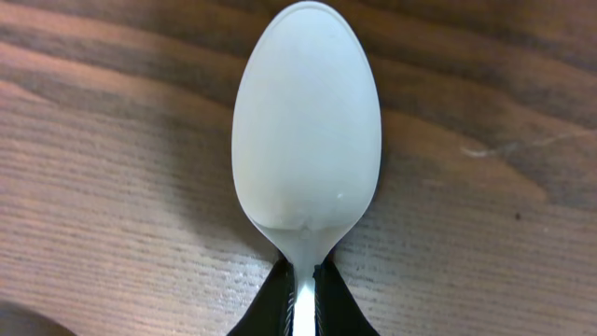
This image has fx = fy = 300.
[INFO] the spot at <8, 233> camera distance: 10 cm.
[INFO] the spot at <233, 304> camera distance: 11 cm.
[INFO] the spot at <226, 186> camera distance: 9 cm.
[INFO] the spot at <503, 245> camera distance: 9 cm.
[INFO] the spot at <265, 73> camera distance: 7 cm.
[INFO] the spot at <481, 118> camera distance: 8 cm.
